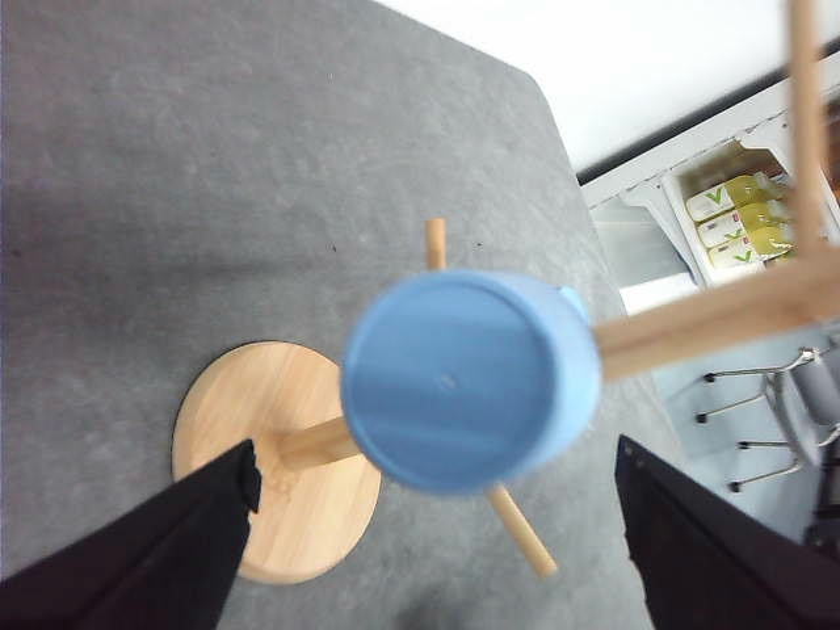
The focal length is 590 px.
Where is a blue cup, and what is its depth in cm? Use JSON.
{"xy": [470, 373], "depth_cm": 20.2}
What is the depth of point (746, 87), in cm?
137.9
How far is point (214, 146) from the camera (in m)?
0.435
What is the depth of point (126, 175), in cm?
37.4
